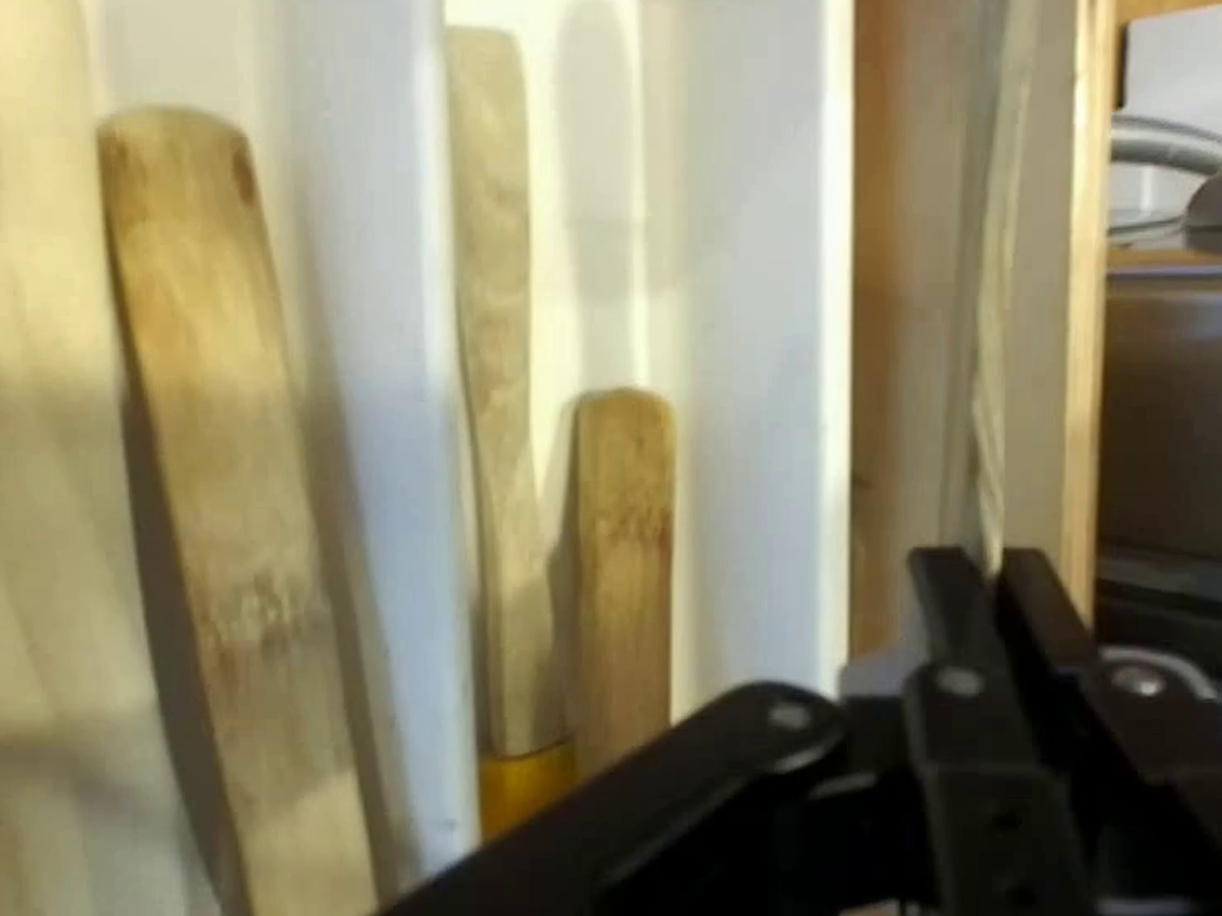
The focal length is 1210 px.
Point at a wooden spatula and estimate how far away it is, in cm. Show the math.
Pixel: (179, 166)
Opposite edges: (180, 554), (314, 528)
Size in pixels = √((314 - 180)² + (554 - 528)²) = 136 px
Physical size ≈ 2.1 cm
Depth = focal length · physical size / size in pixels = 1210 · 2.1 / 136 = 18.7 cm
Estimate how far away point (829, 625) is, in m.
0.28
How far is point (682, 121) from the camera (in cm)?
27.4
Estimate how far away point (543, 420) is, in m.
0.26
